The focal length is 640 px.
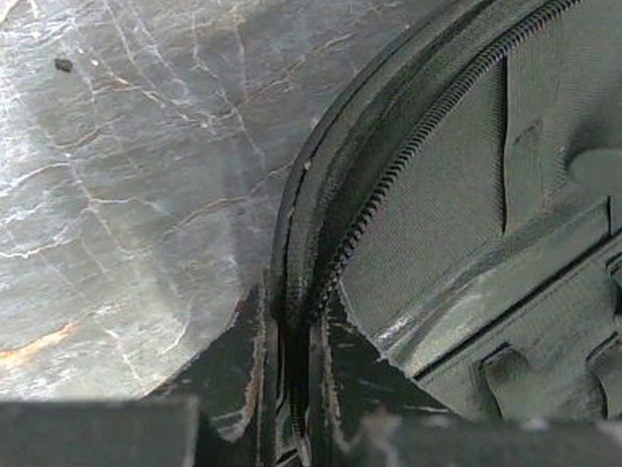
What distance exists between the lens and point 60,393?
0.604 feet

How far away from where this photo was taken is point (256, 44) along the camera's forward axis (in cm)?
17.1

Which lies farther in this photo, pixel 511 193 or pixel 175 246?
pixel 511 193

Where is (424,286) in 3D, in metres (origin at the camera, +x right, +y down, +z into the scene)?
(0.036, 0.017, 0.202)

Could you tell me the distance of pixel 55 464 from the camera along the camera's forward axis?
0.109 feet

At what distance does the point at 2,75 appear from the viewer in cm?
15.0

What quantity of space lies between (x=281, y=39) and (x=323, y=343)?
10.0 cm

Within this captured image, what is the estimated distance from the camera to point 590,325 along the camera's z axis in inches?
9.70

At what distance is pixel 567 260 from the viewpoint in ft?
0.758

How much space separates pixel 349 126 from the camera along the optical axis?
13.0 cm

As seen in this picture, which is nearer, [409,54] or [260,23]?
[409,54]

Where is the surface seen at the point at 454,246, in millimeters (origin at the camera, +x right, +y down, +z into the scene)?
(46, 4, 202)

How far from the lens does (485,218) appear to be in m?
0.205

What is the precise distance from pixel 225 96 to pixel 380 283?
0.072 meters

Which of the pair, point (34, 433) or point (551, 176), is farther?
point (551, 176)

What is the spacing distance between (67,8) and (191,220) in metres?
0.064

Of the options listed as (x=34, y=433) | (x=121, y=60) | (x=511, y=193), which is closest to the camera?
(x=34, y=433)

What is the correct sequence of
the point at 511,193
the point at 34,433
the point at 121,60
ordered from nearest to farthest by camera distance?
1. the point at 34,433
2. the point at 121,60
3. the point at 511,193

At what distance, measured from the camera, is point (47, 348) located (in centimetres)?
17.8

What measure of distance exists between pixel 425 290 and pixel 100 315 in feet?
0.325

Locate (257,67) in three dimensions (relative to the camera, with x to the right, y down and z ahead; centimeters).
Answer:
(-1.5, -4.6, 17.3)

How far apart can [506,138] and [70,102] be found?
0.127m

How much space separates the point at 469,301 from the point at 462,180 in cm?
4.5
